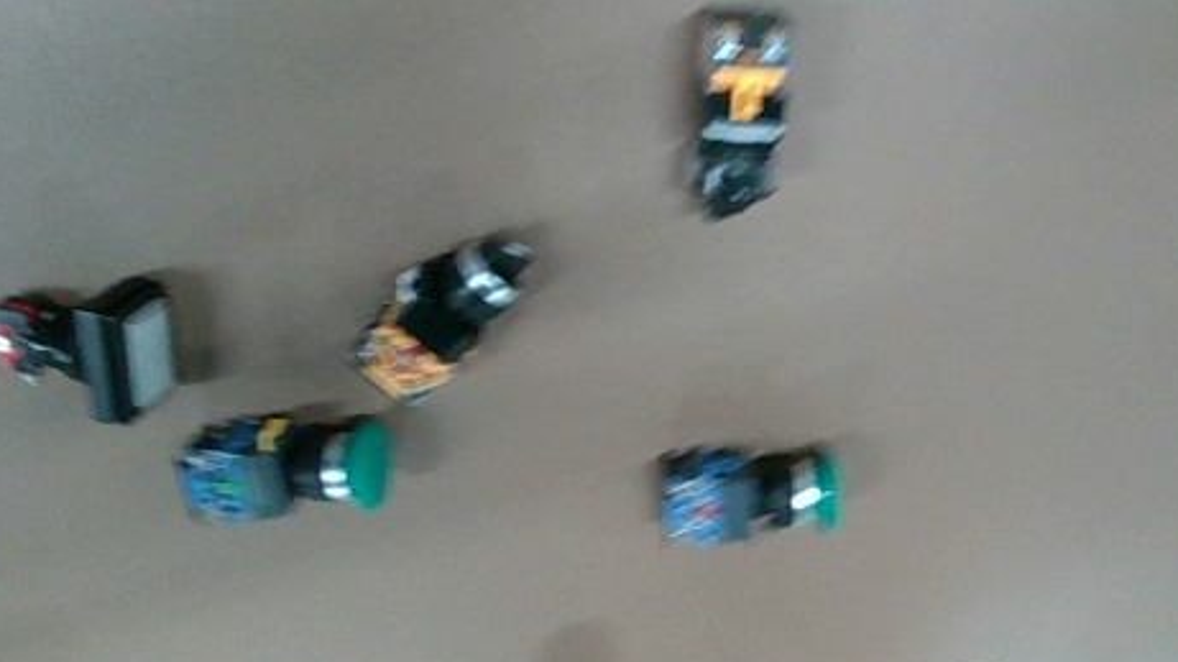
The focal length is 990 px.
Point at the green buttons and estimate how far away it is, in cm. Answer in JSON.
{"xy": [749, 492], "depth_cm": 43.4}
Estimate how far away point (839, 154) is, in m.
0.398
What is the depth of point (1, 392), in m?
0.405
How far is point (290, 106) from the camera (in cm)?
36.7
